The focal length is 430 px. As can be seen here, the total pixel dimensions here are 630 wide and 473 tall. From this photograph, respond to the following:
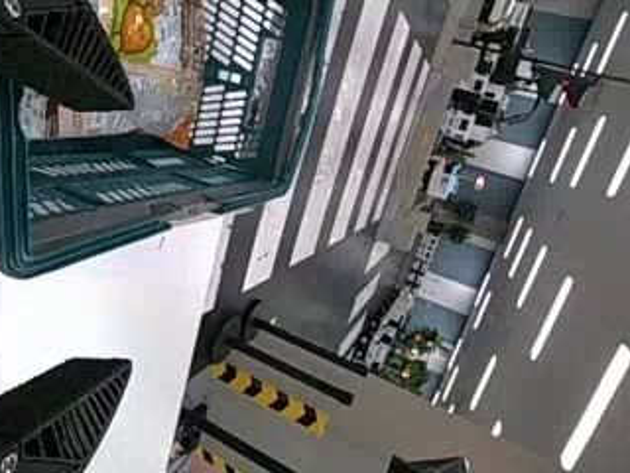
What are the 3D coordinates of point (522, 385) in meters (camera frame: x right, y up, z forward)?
(2.891, -2.078, 6.081)

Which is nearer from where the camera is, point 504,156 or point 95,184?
point 95,184

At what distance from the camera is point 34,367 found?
41.6 centimetres

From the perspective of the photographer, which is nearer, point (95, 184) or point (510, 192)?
point (95, 184)

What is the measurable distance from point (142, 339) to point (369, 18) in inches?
121.20

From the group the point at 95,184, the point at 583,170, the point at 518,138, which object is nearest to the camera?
the point at 95,184

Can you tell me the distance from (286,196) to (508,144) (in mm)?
13478

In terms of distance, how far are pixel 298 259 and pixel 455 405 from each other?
26.783ft

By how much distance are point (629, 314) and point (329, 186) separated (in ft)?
9.468

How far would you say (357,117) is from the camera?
3.648 meters

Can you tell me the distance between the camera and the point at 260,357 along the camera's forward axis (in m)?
2.569

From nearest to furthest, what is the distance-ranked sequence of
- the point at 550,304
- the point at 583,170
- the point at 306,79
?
the point at 306,79, the point at 550,304, the point at 583,170

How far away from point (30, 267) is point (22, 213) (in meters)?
0.025

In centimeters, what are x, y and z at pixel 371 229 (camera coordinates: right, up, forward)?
(79.6, 9.9, 617.5)

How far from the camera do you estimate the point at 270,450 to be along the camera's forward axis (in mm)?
2690

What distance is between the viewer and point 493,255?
48.214 feet

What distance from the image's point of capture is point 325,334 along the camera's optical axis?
588.1 centimetres

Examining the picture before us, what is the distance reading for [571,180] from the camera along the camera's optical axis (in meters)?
7.988

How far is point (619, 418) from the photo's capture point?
3353 millimetres

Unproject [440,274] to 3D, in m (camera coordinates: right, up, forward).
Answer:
(4.405, -1.360, 15.356)

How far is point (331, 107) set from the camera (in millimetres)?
3032

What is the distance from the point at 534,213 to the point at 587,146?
2804 millimetres
